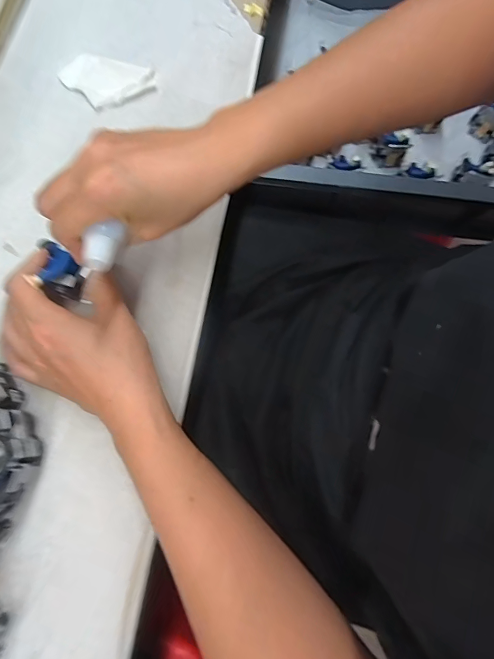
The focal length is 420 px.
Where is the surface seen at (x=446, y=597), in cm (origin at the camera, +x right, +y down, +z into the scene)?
(7.5, 10.0, 18.1)

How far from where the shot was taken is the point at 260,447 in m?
0.363

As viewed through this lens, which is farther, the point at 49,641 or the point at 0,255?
the point at 0,255

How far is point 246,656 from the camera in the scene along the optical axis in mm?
230

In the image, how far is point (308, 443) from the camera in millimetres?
331

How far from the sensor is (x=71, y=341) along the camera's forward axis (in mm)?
241

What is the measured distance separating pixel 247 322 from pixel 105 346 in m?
0.191

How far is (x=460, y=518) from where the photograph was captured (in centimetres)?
18.4

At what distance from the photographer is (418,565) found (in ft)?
0.644

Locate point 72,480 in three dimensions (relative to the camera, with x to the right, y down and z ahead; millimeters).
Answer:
(-114, 95, 279)

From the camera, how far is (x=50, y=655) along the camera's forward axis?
26.6 centimetres

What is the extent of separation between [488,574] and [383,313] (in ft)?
0.534

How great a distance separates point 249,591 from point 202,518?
4.0 cm

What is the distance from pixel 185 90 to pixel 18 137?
0.145 m

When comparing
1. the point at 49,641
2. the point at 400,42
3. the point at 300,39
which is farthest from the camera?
the point at 300,39

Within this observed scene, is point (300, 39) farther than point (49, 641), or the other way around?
point (300, 39)

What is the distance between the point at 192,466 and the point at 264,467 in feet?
0.391

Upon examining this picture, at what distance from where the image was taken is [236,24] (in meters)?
0.349

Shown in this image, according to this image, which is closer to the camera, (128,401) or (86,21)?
(128,401)

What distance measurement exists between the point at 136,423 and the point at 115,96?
0.888 ft

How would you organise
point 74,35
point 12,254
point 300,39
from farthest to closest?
point 300,39 → point 74,35 → point 12,254

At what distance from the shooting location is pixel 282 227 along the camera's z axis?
0.436 meters

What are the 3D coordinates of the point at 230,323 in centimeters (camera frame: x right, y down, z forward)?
(-1.9, -0.9, 42.3)
